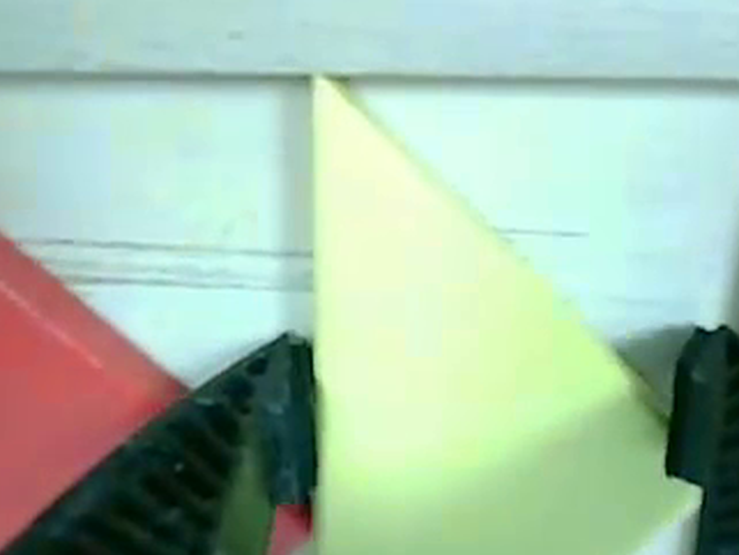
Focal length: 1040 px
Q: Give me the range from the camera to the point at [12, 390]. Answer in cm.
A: 11.9 centimeters
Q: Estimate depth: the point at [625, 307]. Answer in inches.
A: 5.0 inches
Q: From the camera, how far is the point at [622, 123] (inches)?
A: 4.5 inches
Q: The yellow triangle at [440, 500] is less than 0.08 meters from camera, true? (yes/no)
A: no
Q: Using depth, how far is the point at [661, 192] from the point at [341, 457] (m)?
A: 0.049 meters
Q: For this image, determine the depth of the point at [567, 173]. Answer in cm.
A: 11.7 centimeters
